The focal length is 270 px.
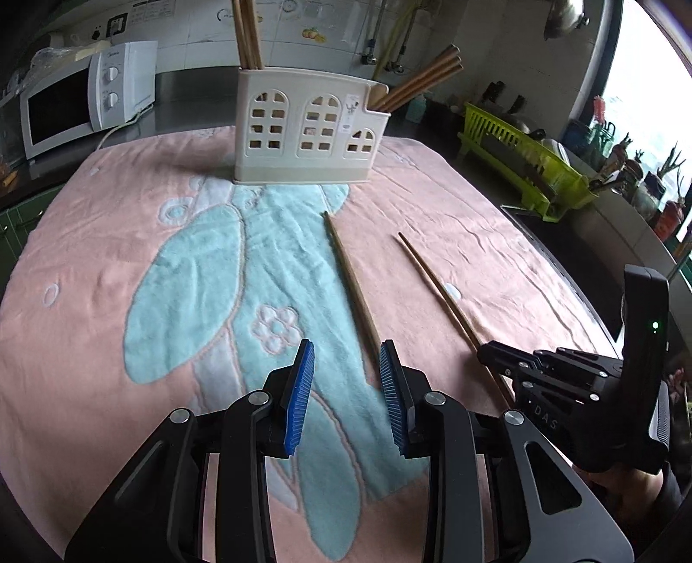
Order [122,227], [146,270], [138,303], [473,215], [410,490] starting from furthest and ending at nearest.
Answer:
1. [473,215]
2. [122,227]
3. [146,270]
4. [138,303]
5. [410,490]

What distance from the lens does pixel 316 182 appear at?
1.086 feet

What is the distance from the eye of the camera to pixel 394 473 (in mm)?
132

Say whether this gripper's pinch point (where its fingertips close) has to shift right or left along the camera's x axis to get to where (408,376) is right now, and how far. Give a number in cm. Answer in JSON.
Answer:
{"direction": "right", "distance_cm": 2.3}

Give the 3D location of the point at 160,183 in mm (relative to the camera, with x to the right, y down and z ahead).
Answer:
(-242, -124, 264)

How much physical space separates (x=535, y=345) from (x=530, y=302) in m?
0.064

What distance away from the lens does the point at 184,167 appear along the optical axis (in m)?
0.299

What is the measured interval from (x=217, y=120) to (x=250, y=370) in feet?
1.960

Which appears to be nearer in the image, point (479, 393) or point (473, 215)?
point (479, 393)

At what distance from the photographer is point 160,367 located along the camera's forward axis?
0.450ft

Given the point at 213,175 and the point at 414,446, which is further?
the point at 213,175

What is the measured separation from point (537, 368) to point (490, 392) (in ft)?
0.152

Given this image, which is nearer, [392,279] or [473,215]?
[392,279]

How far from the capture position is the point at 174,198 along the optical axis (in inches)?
9.82

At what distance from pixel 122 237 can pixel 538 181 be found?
0.819 m

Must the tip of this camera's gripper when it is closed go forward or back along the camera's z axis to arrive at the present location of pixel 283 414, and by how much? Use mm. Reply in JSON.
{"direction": "back", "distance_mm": 56}

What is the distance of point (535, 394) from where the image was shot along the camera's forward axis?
0.395ft

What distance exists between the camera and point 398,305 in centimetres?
22.6

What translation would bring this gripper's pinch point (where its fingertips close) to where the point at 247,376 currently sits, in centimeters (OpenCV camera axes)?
(-6.5, 2.7, 2.4)

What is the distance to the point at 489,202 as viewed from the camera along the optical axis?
459 mm

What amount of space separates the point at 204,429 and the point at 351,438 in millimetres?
104

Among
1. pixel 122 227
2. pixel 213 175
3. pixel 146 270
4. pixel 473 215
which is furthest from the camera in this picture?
pixel 473 215

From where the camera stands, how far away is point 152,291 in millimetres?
170

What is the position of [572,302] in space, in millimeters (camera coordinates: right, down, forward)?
(356, 36, 311)

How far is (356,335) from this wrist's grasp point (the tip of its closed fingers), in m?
0.066

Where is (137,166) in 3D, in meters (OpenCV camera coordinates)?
(-0.319, -0.171, 0.281)

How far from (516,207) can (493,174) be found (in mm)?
180
